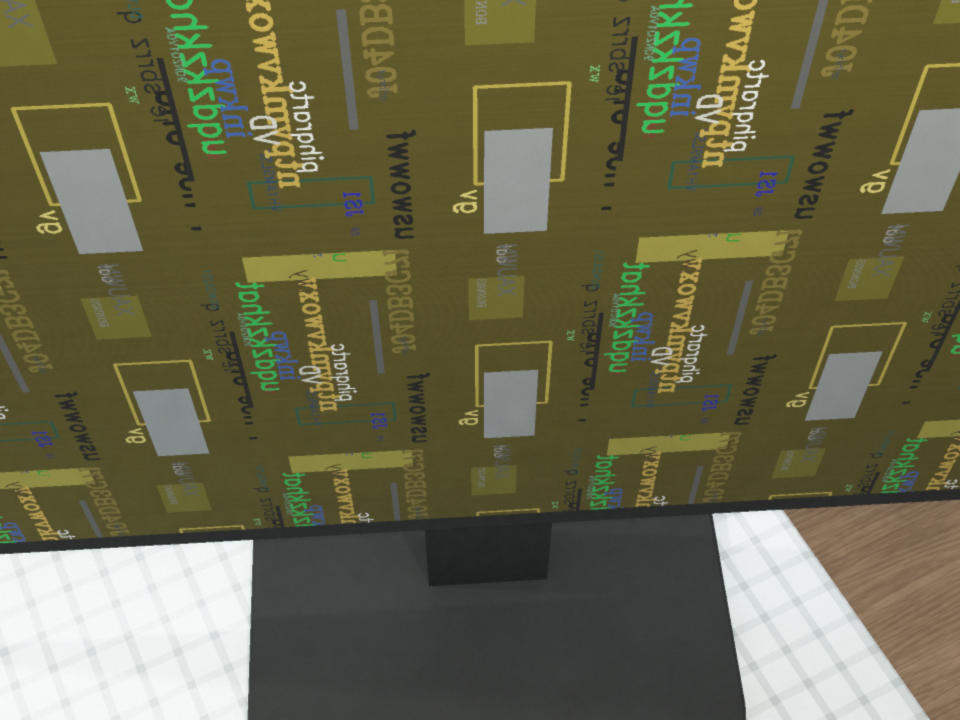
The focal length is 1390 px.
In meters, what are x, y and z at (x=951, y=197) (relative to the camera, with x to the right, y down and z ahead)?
(0.141, -0.049, 0.416)

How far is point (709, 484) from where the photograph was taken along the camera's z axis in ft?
1.831

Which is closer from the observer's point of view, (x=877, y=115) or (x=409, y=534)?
(x=877, y=115)

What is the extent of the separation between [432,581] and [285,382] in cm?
19.5

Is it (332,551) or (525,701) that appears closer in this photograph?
(525,701)

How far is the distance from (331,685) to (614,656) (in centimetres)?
12.7

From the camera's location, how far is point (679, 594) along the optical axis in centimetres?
64.3

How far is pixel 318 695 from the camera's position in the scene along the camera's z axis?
0.616 meters

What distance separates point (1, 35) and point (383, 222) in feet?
0.390

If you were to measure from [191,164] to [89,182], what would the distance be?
0.097 feet

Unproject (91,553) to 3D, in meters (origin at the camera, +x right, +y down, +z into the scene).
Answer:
(-0.186, 0.093, 0.666)

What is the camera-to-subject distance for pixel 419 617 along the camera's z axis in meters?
0.637

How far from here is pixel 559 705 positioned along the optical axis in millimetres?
614

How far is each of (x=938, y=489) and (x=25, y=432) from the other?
1.184ft

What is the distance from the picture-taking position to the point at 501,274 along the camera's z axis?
43.4 centimetres

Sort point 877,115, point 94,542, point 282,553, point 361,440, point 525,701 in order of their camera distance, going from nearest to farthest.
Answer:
point 877,115, point 361,440, point 94,542, point 525,701, point 282,553

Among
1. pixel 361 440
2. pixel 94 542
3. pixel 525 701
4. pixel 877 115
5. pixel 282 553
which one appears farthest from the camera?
pixel 282 553

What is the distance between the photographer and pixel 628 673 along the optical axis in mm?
622

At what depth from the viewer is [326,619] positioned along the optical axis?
63.6 cm

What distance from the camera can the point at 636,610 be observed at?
0.638 metres

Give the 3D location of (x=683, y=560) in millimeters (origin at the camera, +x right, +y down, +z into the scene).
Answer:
(95, 94, 652)

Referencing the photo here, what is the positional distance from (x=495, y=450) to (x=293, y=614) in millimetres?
167

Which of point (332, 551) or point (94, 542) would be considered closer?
point (94, 542)
